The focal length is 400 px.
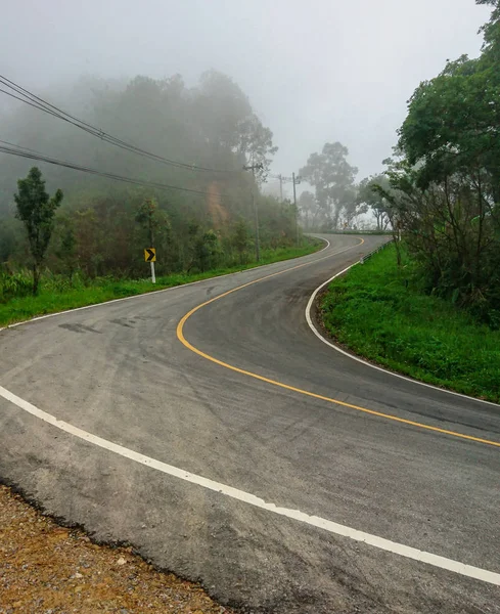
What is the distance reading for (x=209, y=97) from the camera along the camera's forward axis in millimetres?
76438

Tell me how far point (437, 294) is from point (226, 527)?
1645 cm

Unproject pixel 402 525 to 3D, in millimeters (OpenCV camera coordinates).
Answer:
(1362, 1951, 3586)

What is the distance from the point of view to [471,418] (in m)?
6.97

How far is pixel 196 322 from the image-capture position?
12.7 m

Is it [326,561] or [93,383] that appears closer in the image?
[326,561]

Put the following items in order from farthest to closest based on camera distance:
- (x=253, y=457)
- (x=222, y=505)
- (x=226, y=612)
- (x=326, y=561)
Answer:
(x=253, y=457) → (x=222, y=505) → (x=326, y=561) → (x=226, y=612)

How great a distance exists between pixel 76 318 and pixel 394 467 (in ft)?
35.5

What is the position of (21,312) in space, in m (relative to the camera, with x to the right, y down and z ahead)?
(-7.44, 0.18, 13.09)

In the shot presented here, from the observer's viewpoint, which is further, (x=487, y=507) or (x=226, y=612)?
(x=487, y=507)

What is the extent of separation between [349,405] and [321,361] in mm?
2977

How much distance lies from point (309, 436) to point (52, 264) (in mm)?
35545

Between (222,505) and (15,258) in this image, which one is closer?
(222,505)

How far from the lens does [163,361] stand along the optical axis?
836 centimetres

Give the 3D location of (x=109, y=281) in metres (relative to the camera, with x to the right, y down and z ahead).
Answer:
(-7.63, -1.36, 21.84)

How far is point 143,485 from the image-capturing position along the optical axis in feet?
13.0

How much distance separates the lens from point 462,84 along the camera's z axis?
1380 centimetres

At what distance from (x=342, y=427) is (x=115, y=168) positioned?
67.4m

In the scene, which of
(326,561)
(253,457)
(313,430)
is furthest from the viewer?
(313,430)

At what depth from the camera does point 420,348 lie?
36.8 feet

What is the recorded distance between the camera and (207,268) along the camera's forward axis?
1230 inches

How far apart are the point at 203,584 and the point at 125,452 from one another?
2.04 m

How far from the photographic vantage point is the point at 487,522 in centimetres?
374
